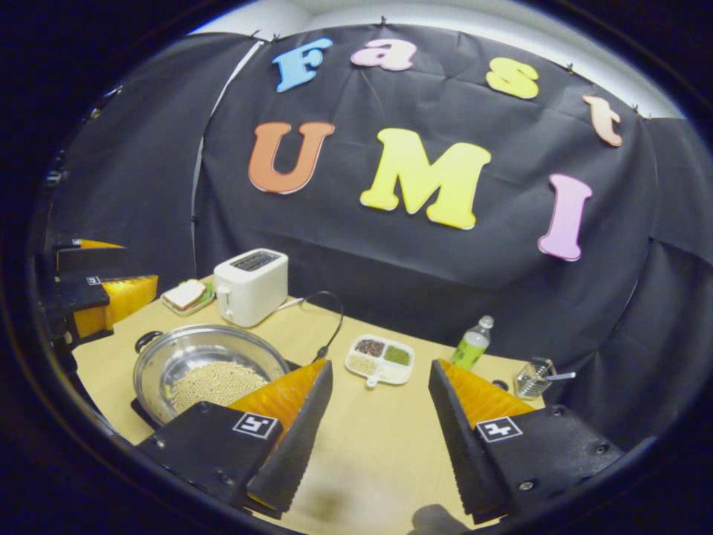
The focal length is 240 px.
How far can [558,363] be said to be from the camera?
23.31 inches

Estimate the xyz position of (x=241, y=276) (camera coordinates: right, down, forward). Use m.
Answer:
(-0.264, 0.020, 0.499)

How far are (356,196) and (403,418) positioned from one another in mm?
640

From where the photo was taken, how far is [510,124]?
46.1cm

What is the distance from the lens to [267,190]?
0.728m

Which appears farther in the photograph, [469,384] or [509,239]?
[509,239]

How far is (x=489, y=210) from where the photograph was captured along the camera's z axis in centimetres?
56.5

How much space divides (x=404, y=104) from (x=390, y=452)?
0.956 meters

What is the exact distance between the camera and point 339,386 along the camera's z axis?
41.9 centimetres

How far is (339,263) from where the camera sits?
73.6 centimetres

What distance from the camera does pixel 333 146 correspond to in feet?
2.088

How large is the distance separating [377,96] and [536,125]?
0.500 m

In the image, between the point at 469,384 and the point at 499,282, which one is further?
the point at 499,282

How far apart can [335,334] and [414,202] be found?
1.487 feet

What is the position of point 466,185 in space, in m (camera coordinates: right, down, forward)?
(0.295, -0.260, 0.571)

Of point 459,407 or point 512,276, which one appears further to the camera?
point 512,276

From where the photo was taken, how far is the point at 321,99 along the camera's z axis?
58.1 cm

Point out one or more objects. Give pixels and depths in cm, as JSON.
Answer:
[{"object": "desk", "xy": [380, 446], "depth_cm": 28.9}]
